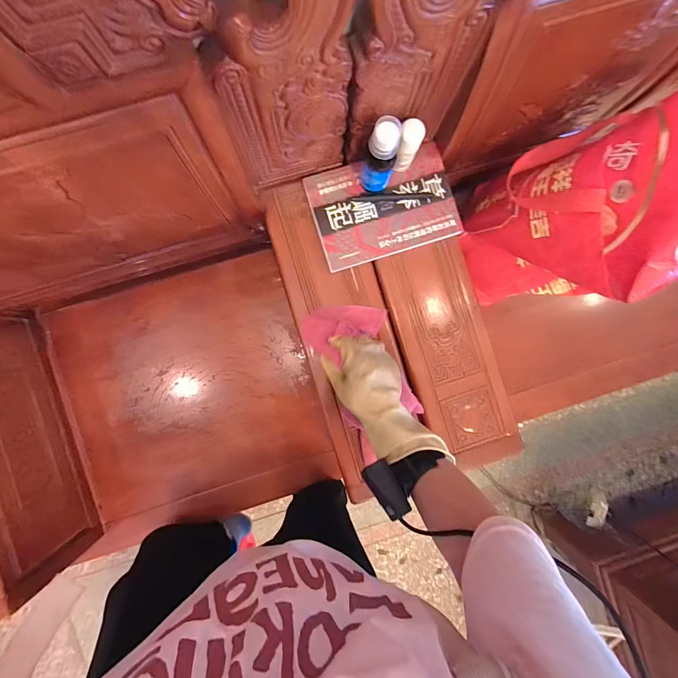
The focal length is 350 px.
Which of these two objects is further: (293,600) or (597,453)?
(597,453)

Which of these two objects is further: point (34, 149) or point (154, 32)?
point (34, 149)

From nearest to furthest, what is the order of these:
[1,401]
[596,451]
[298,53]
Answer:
1. [298,53]
2. [1,401]
3. [596,451]

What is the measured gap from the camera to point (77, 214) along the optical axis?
1.515 feet

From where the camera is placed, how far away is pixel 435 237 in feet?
1.92

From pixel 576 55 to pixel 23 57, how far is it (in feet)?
1.98

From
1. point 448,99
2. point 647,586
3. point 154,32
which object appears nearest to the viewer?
point 154,32

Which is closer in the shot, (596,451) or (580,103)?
(580,103)

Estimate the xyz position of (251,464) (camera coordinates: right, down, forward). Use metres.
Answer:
(-0.210, 0.300, 0.841)

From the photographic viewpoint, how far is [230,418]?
2.727ft

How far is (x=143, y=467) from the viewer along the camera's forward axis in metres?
0.81

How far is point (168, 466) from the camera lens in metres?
0.82

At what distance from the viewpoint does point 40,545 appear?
65.1 cm

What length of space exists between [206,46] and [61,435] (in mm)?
802

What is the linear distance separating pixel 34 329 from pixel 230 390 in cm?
44.9

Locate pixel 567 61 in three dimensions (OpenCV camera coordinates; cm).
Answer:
(29.9, -36.3, 46.0)

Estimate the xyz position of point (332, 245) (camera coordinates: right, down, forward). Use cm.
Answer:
(-1.1, -15.3, 57.6)

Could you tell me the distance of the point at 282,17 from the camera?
1.011ft

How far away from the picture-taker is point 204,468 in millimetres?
830

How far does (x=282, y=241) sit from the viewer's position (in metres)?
0.59

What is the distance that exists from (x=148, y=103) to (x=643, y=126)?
0.57m

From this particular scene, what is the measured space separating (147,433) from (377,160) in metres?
0.75

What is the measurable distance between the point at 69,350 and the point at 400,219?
0.79 meters
